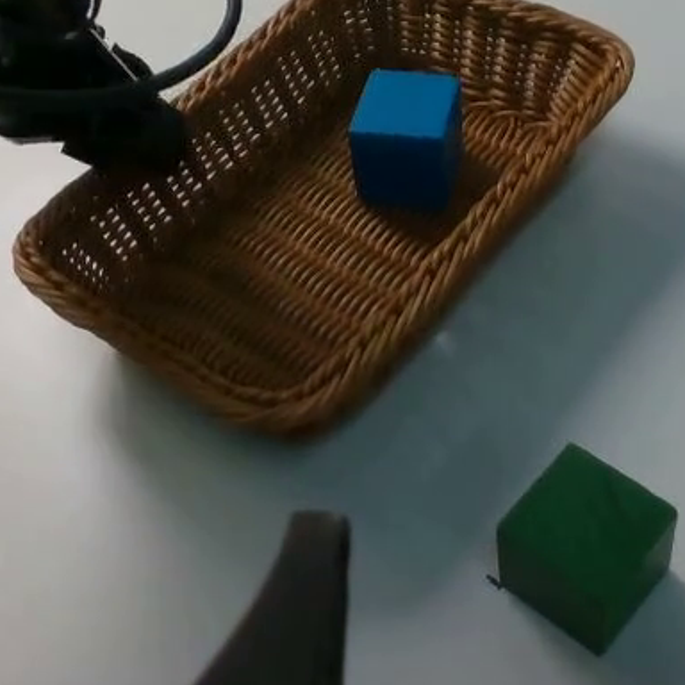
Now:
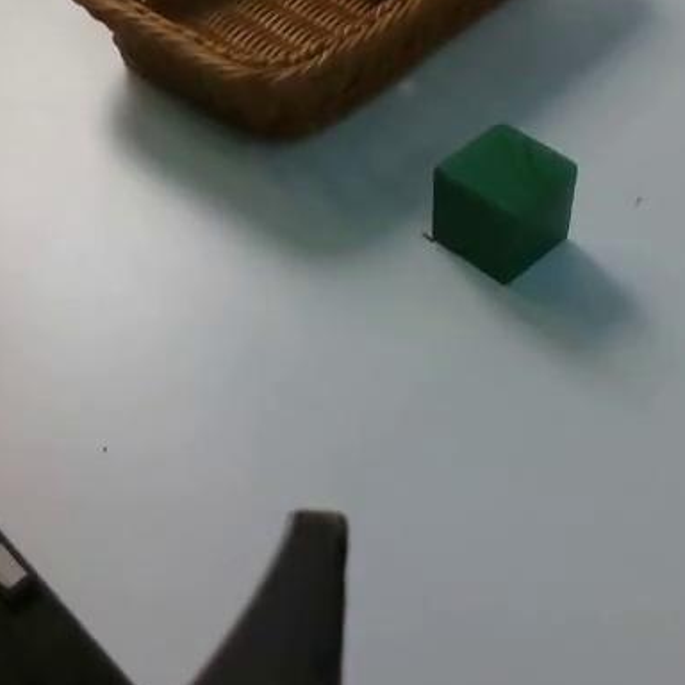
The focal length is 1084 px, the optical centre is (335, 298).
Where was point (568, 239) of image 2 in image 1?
[668, 574]
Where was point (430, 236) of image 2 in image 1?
[498, 581]
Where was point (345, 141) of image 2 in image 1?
[378, 432]
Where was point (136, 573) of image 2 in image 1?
out of view
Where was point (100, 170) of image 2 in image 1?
[93, 503]
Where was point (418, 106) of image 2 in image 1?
[460, 369]
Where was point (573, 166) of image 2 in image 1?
[670, 509]
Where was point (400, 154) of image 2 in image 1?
[446, 446]
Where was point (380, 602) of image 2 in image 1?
out of view
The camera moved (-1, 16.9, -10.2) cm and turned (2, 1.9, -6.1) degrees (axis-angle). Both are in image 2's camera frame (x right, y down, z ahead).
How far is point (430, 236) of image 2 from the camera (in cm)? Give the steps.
Same point in image 1: (498, 581)
Lens distortion: small
Without the rotation = (498, 581) rotated by (-2, -1.9, 6.1) degrees = (430, 634)
Parallax in y = 634 − 236 = 398 px
Pixels from centre = 634 − 298 = 336 px
Depth = (focal length × move down − pixels from centre × move ahead) / parallax = (1084 × 16.9 − 336 × (-10.2)) / 398 = (18319.6 − (-3427.2)) / 398 = 21746.8 / 398 = 54.6 cm
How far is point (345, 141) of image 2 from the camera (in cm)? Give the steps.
Same point in image 1: (378, 432)
Lens distortion: small
Without the rotation = (378, 432) rotated by (-2, -1.9, 6.1) degrees = (326, 472)
Parallax in y = 472 − 141 = 331 px
Pixels from centre = 472 − 298 = 174 px
Depth = (focal length × move down − pixels from centre × move ahead) / parallax = (1084 × 16.9 − 174 × (-10.2)) / 331 = (18319.6 − (-1774.8)) / 331 = 20094.4 / 331 = 60.7 cm
